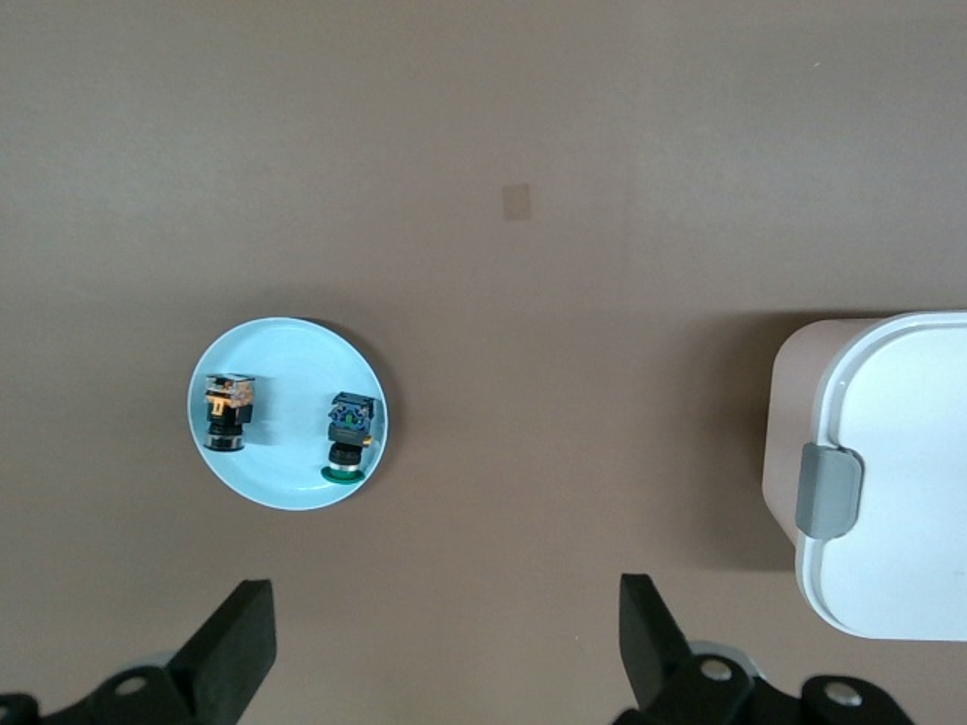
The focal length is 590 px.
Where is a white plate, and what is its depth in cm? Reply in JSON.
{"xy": [299, 363], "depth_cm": 53.0}
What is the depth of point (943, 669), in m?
0.58
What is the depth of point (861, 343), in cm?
36.6
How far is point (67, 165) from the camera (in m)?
0.50
